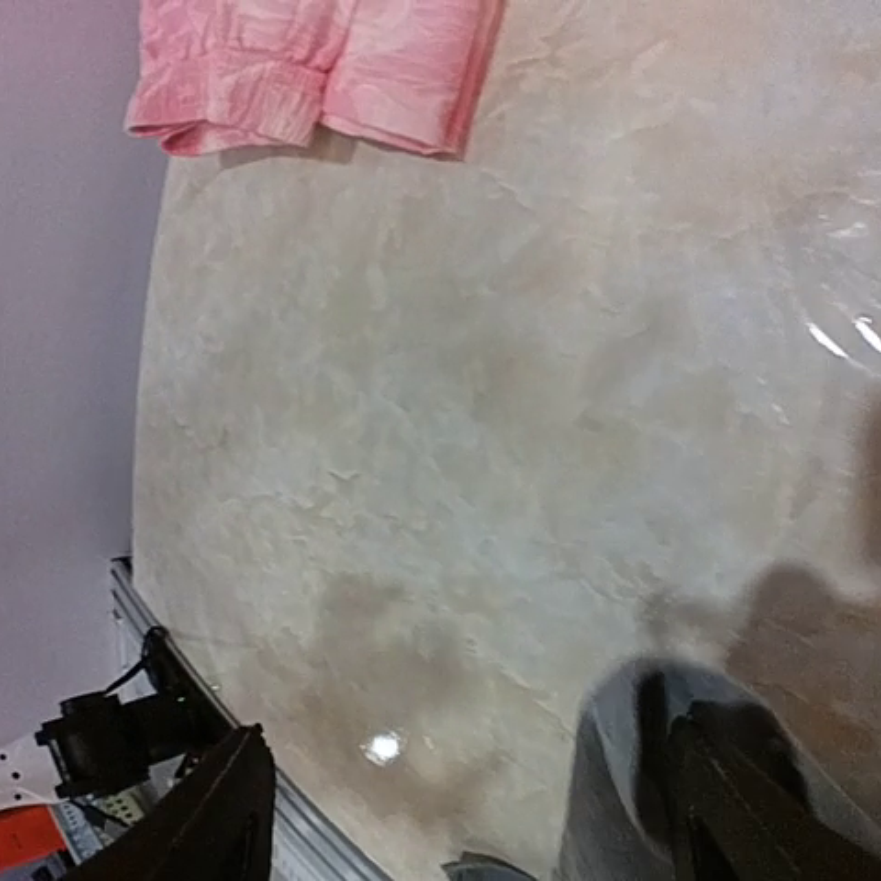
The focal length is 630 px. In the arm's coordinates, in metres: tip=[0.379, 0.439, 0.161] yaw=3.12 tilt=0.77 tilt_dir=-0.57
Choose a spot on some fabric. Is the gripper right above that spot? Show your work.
Fabric: at (235, 72)
Spot straight below the gripper: (733, 560)
Gap right in the picture ≈ -0.199 m
Gap up in the picture ≈ 0.227 m
Picture right, in the arm's axes = (cos(yaw), sin(yaw)) = (cos(3.12), sin(3.12)) = (-1.000, 0.022)
Picture up, in the arm's axes = (-sin(yaw), cos(yaw)) = (-0.022, -1.000)
Move = gap right * picture right + gap up * picture up = -0.199 * (-1.000, 0.022) + 0.227 * (-0.022, -1.000) = (0.194, -0.231) m
New position = tip + move = (0.379, 0.439) + (0.194, -0.231) = (0.573, 0.208) m
Distance to move = sqrt(0.194^2 + (-0.231)^2) = 0.302 m
Lined up (within 0.02 m)? 0.302 >= 0.02, so no
